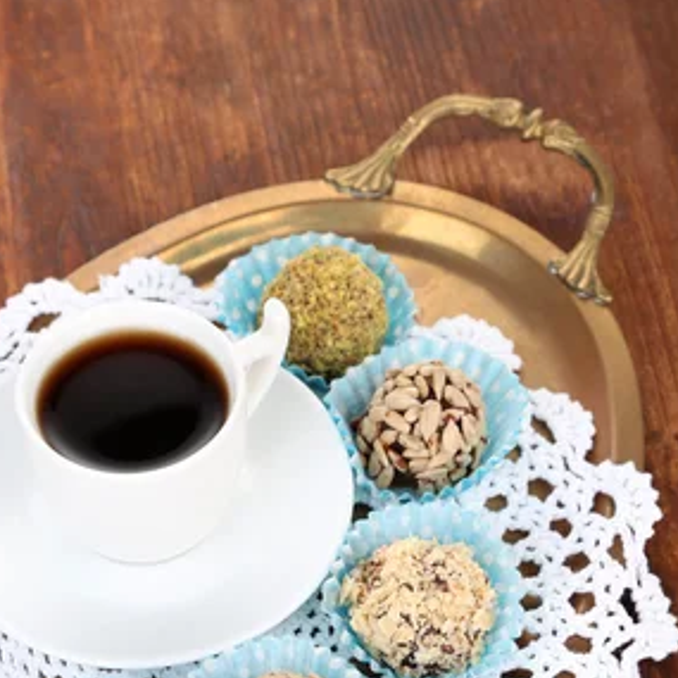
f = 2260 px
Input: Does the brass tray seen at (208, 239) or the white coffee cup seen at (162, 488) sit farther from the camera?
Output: The brass tray
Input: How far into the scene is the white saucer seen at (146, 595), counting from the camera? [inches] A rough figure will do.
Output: 26 in
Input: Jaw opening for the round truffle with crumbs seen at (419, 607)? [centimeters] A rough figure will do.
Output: 4 cm
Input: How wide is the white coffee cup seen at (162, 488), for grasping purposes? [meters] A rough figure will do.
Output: 0.07 m
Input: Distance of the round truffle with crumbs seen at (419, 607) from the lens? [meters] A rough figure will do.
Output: 0.64 m
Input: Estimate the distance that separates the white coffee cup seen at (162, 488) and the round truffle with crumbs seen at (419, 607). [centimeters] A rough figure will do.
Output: 8 cm
